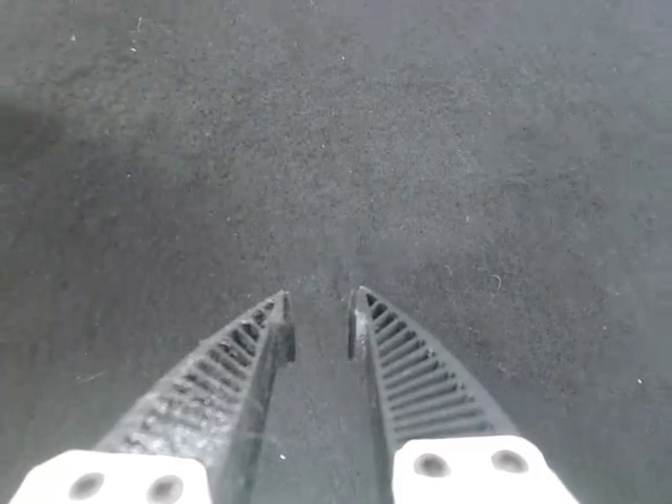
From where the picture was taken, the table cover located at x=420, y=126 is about 20 cm away.
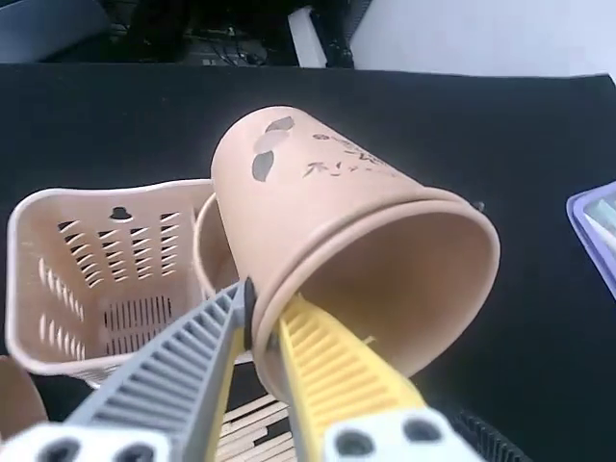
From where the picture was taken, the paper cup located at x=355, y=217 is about 11 cm away.
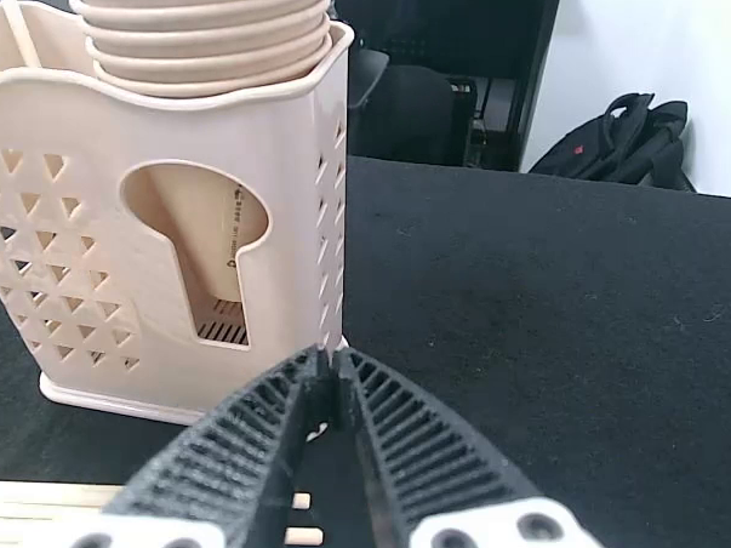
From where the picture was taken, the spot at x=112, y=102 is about 16 cm away.
